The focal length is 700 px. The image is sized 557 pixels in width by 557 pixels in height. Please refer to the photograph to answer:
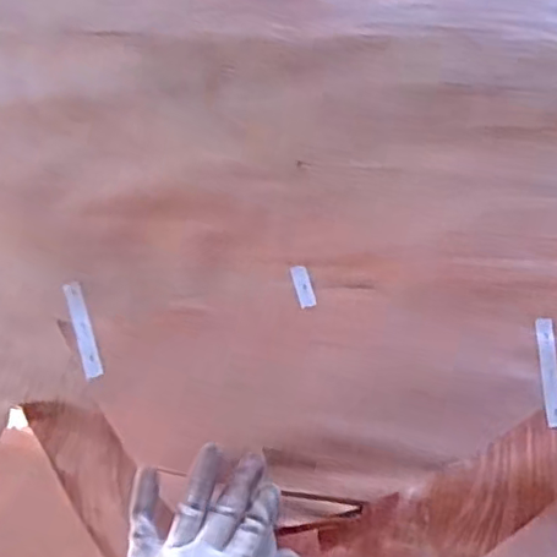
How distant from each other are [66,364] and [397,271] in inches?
11.11

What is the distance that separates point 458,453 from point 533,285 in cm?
16.3

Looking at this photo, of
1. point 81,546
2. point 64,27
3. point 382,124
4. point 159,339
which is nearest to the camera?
point 81,546

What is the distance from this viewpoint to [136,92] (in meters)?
0.731

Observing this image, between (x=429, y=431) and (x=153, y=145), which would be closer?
(x=429, y=431)

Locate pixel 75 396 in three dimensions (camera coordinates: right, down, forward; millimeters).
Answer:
(-160, 93, 557)

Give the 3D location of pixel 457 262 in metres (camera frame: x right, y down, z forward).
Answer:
(0.152, -0.014, 0.590)

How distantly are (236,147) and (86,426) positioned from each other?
29.8cm

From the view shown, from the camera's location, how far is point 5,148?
0.699m

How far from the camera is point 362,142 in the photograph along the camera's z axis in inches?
26.12

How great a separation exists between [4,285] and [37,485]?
176mm

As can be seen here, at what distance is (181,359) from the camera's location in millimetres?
571

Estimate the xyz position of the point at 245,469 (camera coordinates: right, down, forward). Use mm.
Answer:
(-23, 136, 498)

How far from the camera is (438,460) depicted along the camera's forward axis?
512mm

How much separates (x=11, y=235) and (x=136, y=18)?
304mm

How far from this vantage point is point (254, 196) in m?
0.652

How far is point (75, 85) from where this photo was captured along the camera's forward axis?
2.433 ft

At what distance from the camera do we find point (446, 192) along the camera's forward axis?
62.8 cm

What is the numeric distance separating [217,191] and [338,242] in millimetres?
127

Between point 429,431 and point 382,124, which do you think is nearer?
point 429,431

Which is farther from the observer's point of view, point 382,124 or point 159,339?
point 382,124

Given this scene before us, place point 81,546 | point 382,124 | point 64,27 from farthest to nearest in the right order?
point 64,27, point 382,124, point 81,546

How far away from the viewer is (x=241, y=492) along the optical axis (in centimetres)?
49.0
